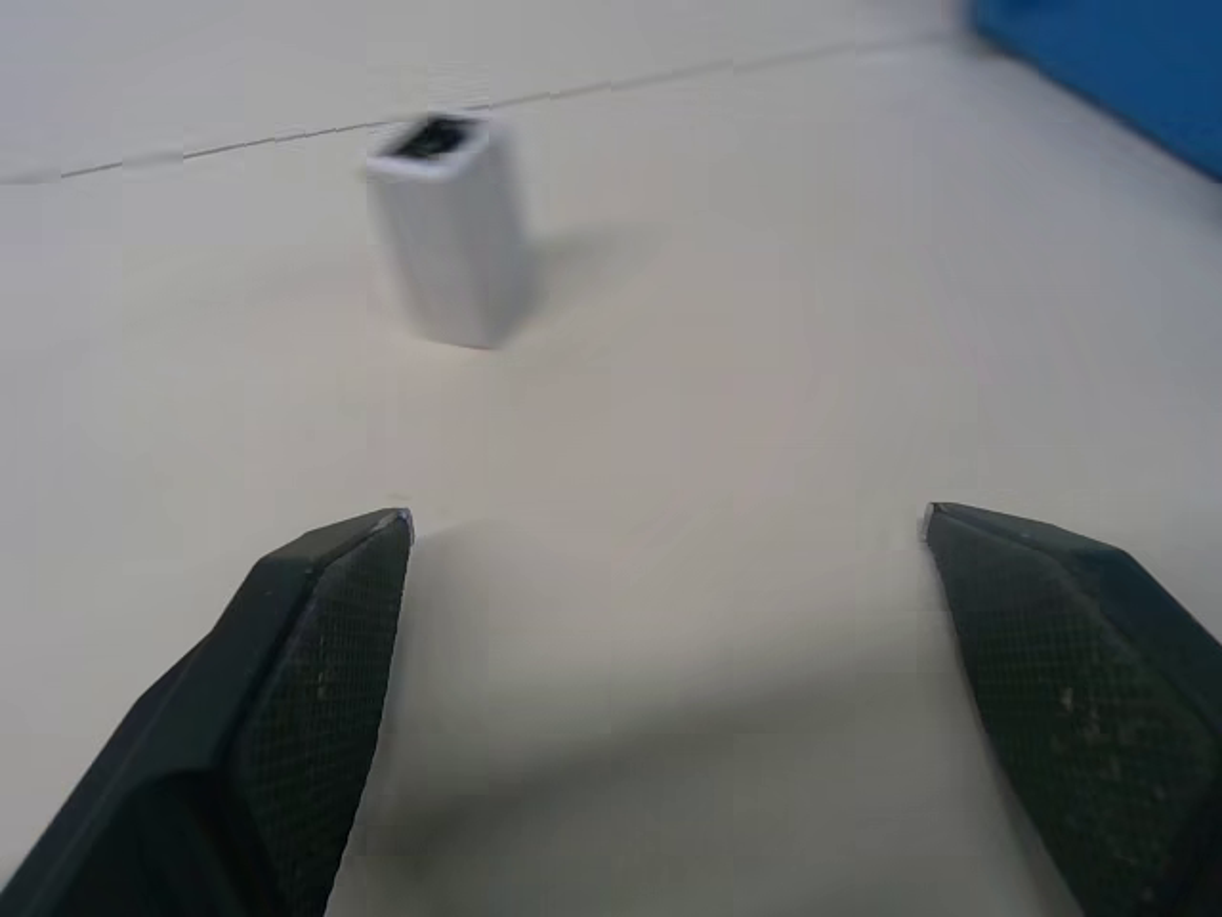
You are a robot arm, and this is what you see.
Let me know the depth of the coupler.
A) 28 millimetres B) 116 millimetres C) 45 millimetres D) 72 millimetres
B)
I'm curious how wide the coupler is. (in millimetres)
24 millimetres.
